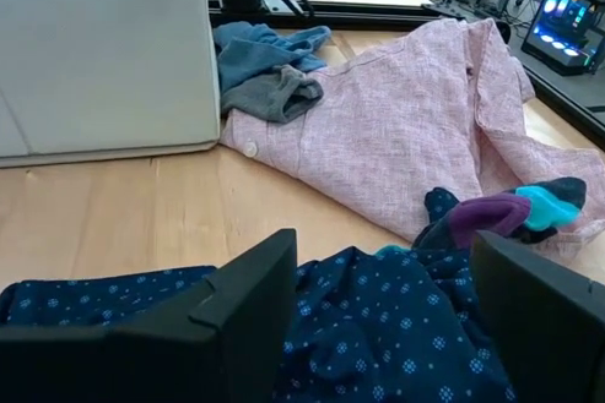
For this frame, decide whether the end effector is aligned with the small blue garment at column 257, row 49 to within 5cm.
[a] No [b] Yes
a
